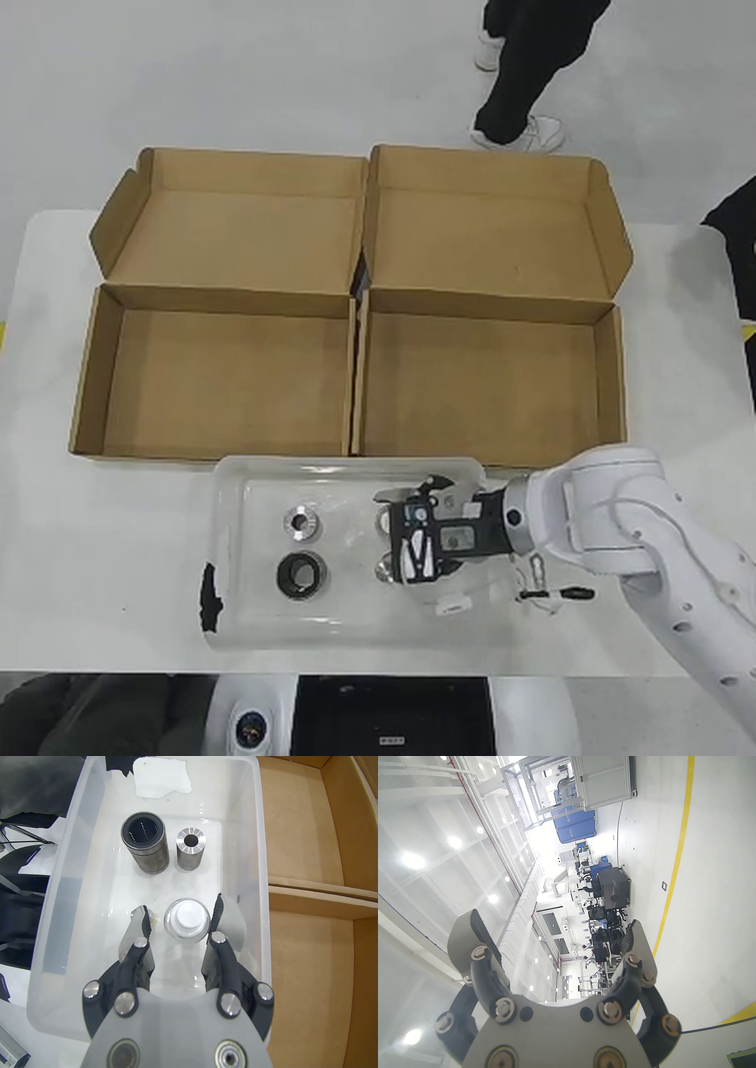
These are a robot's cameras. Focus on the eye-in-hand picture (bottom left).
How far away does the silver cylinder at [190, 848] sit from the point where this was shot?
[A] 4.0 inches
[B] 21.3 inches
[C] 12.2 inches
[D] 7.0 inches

D

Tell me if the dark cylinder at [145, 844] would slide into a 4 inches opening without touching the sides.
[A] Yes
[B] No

A

